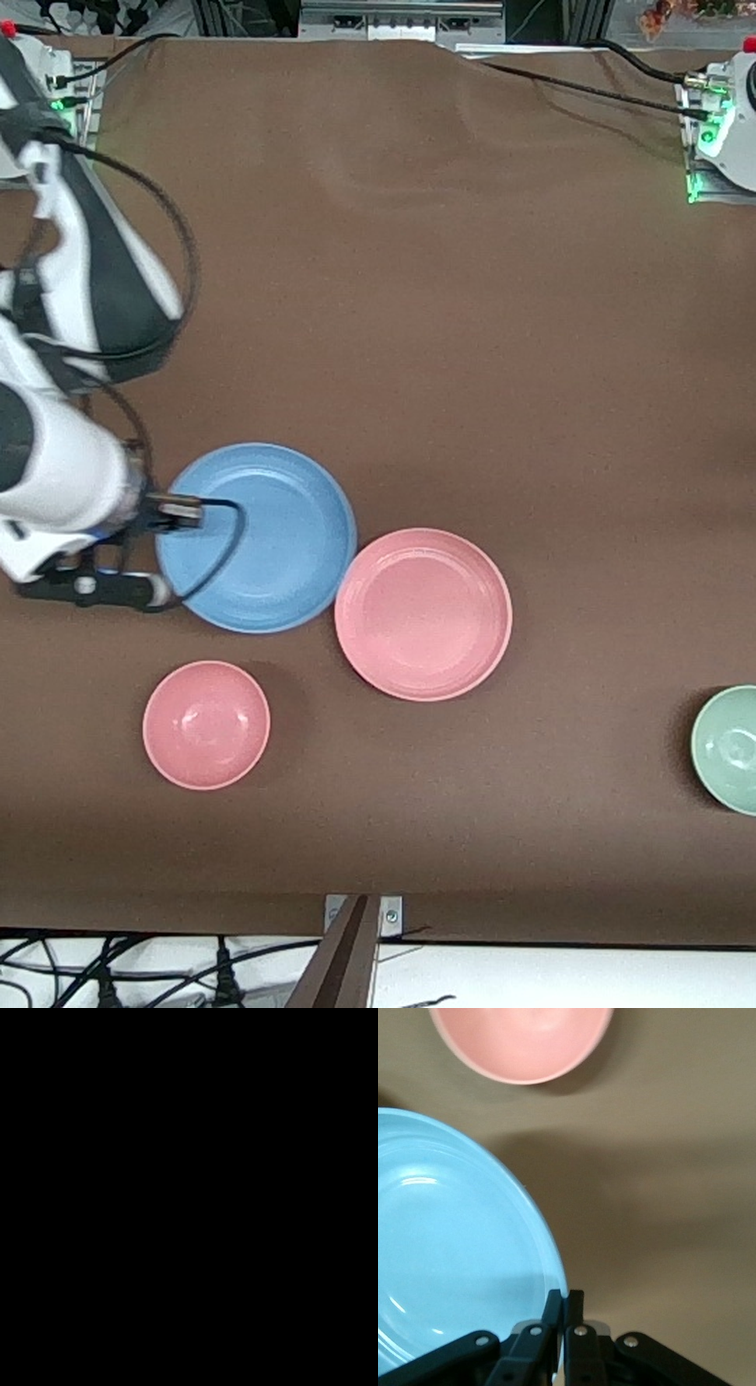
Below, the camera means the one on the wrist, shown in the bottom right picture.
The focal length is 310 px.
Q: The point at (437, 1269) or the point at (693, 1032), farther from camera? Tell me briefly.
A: It would be the point at (693, 1032).
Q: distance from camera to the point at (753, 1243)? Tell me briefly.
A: The point at (753, 1243) sits about 29.9 cm away.
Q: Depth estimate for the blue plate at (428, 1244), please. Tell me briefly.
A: I'd say 17.9 cm.
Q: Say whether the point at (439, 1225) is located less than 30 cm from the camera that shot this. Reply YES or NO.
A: YES
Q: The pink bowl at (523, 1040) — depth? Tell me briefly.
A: Estimated at 26.9 cm.
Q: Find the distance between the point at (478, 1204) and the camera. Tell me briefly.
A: Roughly 16.7 cm from the viewpoint.
